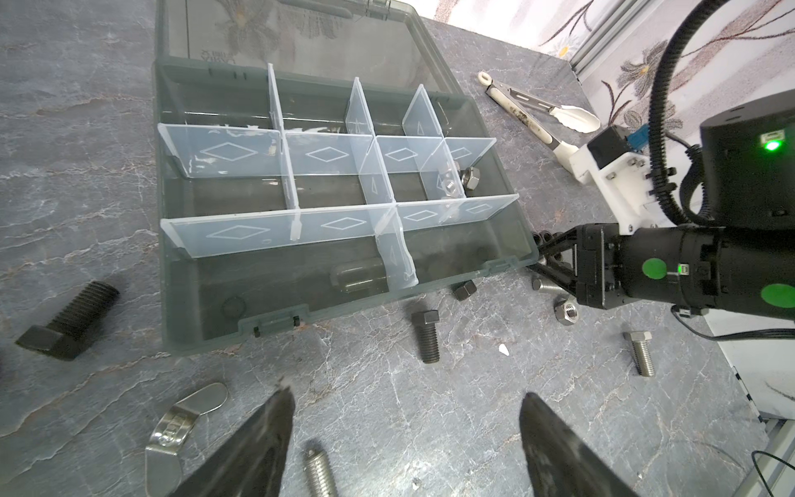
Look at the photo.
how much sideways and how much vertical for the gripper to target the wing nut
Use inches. 5.1 in to the left / 2.8 in down.
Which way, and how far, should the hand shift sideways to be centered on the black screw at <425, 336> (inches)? 0.7 in to the right.
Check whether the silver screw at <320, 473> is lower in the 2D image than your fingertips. Yes.
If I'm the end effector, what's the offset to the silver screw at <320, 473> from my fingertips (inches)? 2.1 in to the left / 4.5 in down / 1.4 in forward.
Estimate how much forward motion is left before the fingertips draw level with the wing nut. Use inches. Roughly 1.5 in.
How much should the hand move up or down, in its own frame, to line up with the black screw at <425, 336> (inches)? 3.3 in down.
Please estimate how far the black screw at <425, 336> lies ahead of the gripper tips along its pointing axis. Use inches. Roughly 4.6 in.
